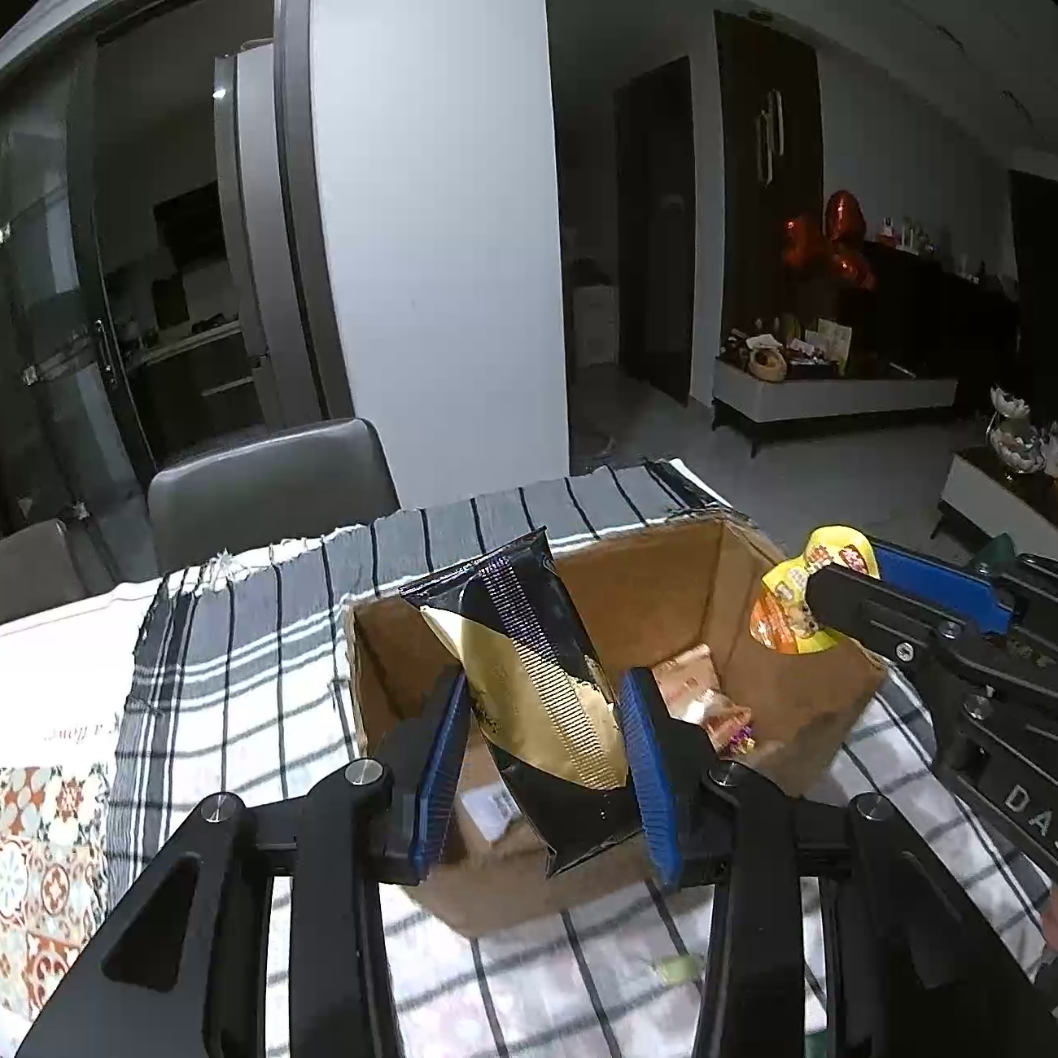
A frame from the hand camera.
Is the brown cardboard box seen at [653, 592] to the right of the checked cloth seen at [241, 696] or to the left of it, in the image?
right
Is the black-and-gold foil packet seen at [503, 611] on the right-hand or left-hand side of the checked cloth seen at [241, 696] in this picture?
right
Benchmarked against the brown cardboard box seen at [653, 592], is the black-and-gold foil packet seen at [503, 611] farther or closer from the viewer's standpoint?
closer
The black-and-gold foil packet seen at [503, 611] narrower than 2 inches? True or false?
true
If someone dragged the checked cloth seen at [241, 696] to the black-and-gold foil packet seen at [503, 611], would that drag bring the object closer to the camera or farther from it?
closer
